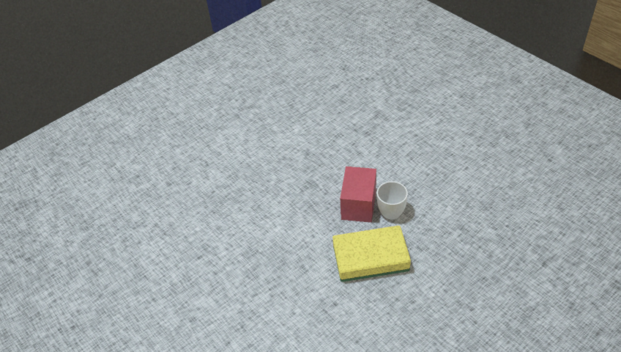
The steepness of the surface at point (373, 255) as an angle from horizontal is 0 deg.
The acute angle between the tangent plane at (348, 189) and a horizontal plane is 0 deg.
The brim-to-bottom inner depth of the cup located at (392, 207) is 4 cm.
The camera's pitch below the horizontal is 48 deg.
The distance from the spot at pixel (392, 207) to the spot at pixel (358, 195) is 5 cm.
